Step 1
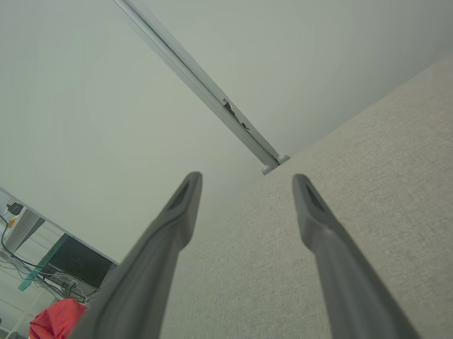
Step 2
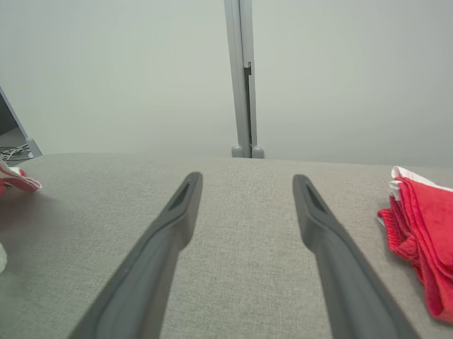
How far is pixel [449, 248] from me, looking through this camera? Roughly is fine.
18 centimeters
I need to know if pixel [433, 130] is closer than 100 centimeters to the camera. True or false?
True
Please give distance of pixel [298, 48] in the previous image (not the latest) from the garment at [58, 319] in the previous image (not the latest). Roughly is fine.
82 centimeters
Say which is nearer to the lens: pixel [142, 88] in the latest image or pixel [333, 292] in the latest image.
Pixel [333, 292] in the latest image
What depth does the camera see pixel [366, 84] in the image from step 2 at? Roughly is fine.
55 centimeters
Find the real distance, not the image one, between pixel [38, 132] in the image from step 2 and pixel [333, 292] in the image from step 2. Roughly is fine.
131 centimeters
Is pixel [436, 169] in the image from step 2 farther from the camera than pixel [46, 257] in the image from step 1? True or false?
False
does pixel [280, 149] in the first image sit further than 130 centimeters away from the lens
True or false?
False
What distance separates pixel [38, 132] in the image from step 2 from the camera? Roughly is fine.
105 centimeters
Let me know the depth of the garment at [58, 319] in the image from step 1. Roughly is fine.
49 centimeters
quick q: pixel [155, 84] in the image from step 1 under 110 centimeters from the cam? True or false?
True
